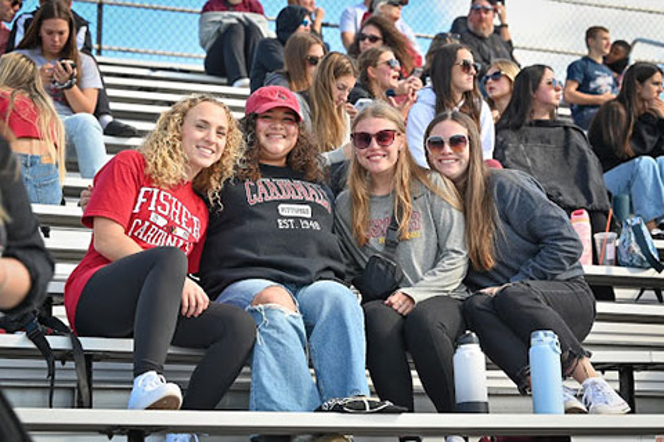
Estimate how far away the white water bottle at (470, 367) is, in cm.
641.8
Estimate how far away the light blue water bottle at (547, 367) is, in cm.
637.1
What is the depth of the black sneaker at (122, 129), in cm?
1089.1
